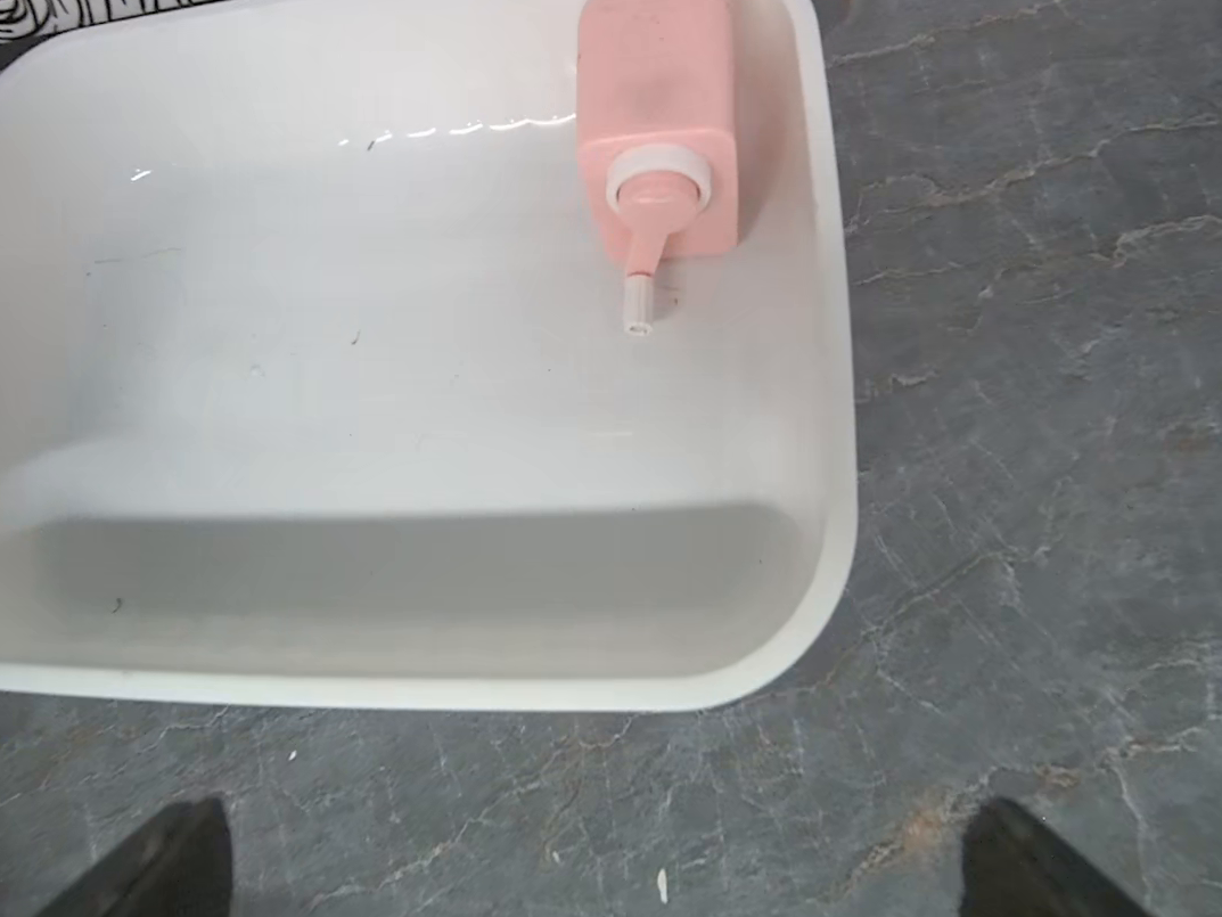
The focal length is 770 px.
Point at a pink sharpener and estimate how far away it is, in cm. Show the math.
Pixel: (657, 125)
Opposite edges: (577, 154), (737, 150)
Apparent size = √((737 − 577)² + (154 − 150)²) = 160 px
Physical size ≈ 5.1 cm
Distance = focal length × physical size ÷ apparent size = 770 × 5.1 ÷ 160 = 24.5 cm
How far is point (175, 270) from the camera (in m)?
0.364
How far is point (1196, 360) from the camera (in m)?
0.266
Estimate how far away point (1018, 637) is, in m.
0.252
